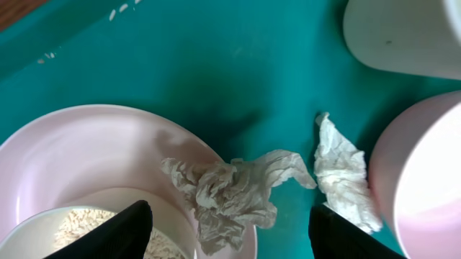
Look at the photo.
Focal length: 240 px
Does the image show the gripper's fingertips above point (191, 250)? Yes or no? Yes.
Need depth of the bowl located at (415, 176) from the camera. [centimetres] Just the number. 15.8
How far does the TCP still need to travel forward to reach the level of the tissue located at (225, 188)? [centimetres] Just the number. 3.0
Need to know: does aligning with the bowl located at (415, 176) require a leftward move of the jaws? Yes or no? No.
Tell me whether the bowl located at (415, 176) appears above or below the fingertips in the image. Above.
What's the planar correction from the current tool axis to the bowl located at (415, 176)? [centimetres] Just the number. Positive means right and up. [12.6, -2.6]
